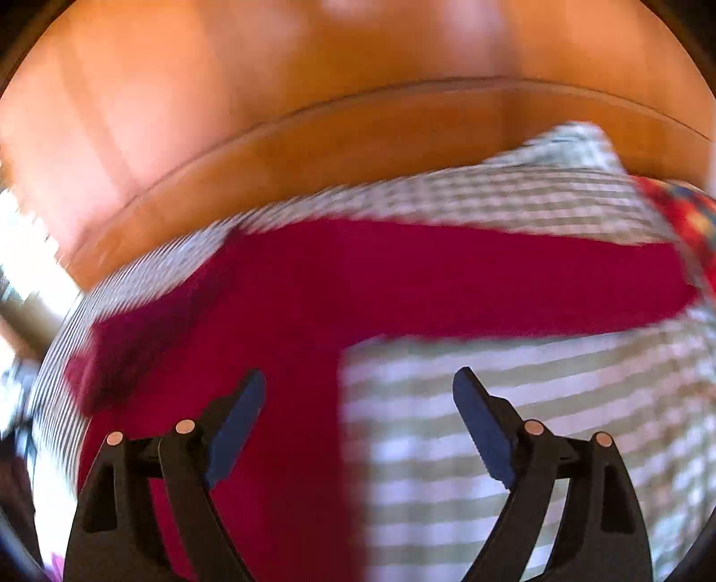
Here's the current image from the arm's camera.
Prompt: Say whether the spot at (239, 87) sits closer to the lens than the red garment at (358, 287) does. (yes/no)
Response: no

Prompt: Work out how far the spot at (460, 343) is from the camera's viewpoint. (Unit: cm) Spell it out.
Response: twenty-two centimetres

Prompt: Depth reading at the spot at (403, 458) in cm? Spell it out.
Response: seventeen centimetres

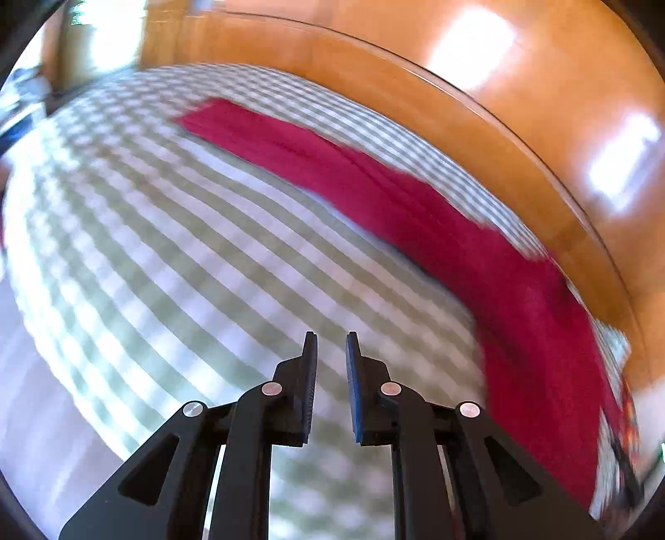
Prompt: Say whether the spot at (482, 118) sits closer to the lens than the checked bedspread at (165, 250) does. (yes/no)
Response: no

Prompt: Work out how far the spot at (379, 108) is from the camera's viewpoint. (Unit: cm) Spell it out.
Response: fifty centimetres

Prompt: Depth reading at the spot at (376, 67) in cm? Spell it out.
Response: forty-four centimetres

